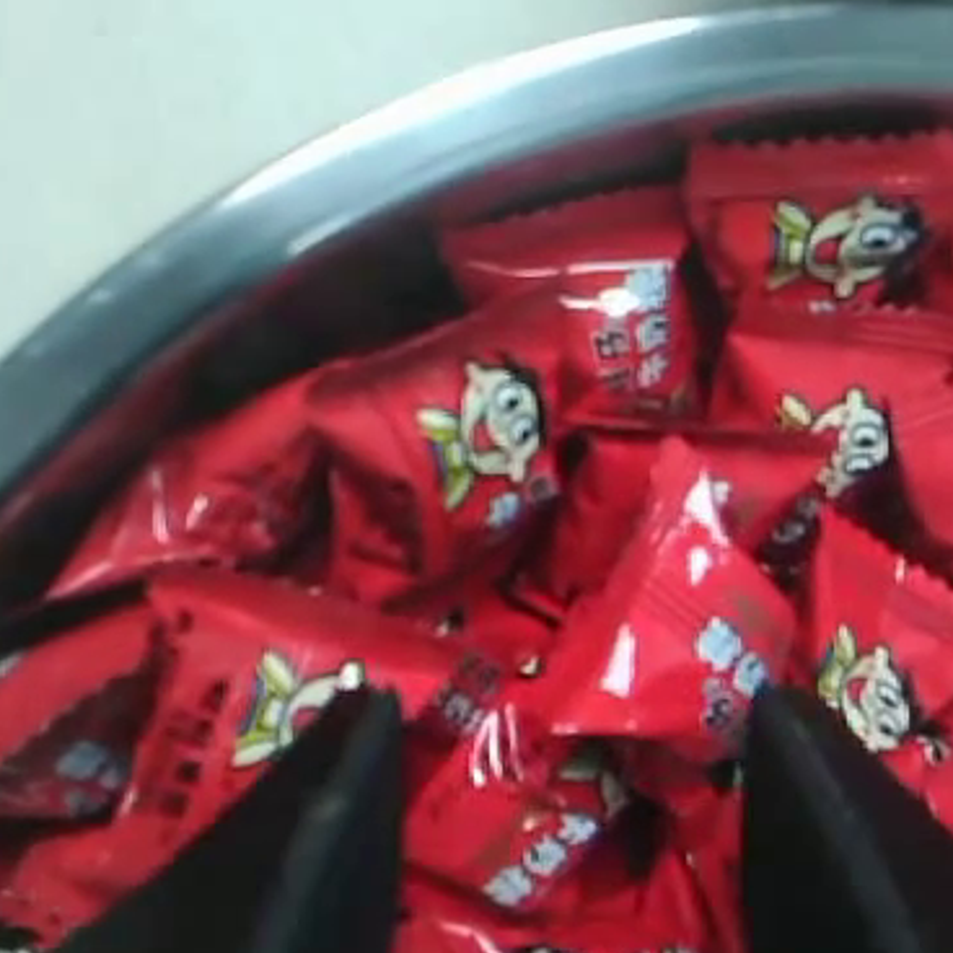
Check whether the end effector's approach axis comes within 2.2 centimetres of the red candy at [822, 221]. Write 1 for yes and 0 for no.
=> 0
Tell me how much farther the gripper must advance to line up with the red candy at [822, 221]. Roughly is fine.
=> 3 centimetres
